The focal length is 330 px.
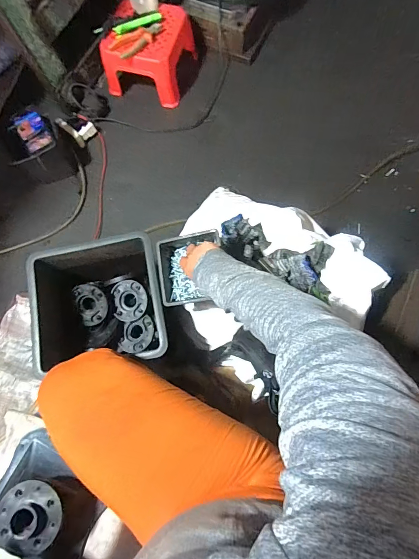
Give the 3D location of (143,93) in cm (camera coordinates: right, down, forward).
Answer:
(-21.2, -59.7, 106.4)

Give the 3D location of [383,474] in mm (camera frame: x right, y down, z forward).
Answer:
(86, 96, 164)

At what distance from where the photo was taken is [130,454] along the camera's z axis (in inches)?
18.94

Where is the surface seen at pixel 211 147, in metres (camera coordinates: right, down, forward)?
(0.006, -0.433, 1.088)

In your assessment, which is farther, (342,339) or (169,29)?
(169,29)

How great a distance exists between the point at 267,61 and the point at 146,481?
1163 millimetres

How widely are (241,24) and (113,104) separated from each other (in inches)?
18.25

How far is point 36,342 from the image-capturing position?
655 mm

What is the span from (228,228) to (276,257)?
0.381 ft

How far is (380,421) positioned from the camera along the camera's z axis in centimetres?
19.9

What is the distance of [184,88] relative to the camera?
102.5 centimetres

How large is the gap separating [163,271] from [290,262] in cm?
25.4

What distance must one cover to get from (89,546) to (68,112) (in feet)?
3.645

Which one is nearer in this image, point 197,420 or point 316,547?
point 316,547

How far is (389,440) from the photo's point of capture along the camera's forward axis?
18.2cm

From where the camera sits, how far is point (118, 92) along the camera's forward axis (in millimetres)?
1074

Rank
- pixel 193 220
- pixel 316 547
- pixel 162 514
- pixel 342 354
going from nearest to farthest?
1. pixel 316 547
2. pixel 342 354
3. pixel 162 514
4. pixel 193 220

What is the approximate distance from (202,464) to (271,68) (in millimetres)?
1122

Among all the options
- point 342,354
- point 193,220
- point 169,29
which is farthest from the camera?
point 169,29

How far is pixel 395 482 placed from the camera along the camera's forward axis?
159 millimetres

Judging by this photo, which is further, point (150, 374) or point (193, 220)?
point (193, 220)

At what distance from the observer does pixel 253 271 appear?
44.4 centimetres

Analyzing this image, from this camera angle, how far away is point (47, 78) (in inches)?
38.38
